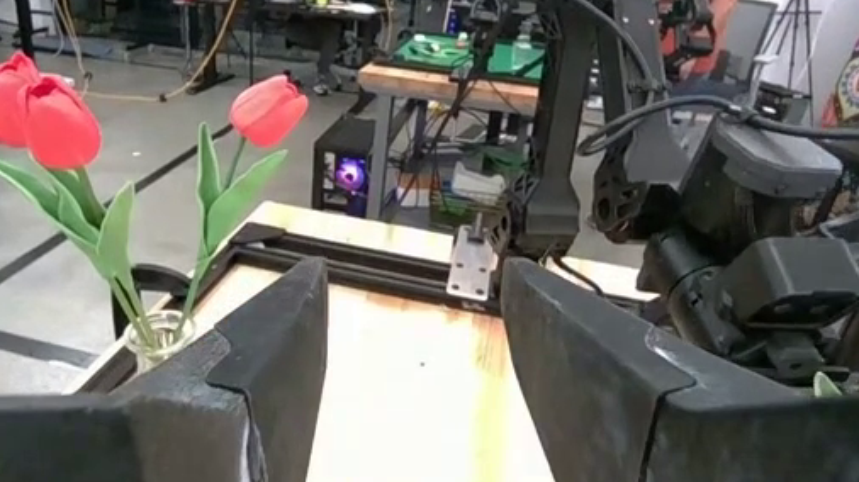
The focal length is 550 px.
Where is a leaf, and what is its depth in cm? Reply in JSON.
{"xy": [230, 209], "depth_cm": 35.8}
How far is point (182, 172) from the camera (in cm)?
313.8
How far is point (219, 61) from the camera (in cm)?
487.6
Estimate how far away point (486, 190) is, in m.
2.148
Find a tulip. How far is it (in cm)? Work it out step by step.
Pixel: (63, 134)
Edges: (28, 85), (82, 165)
Apparent size = sqrt((82 - 28)**2 + (165 - 85)**2) = 97 px
Physical size ~ 4.4 cm
Distance from the camera = focal length * physical size / apparent size = 550 * 4.4 / 97 = 24.9 cm
